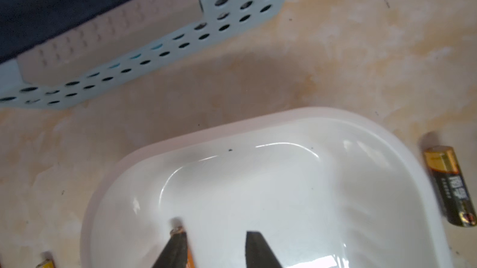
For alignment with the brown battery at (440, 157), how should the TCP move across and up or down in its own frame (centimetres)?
right 15.3cm; up 0.9cm
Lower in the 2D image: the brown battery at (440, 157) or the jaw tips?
the jaw tips
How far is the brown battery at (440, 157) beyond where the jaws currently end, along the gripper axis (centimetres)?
~5.2cm
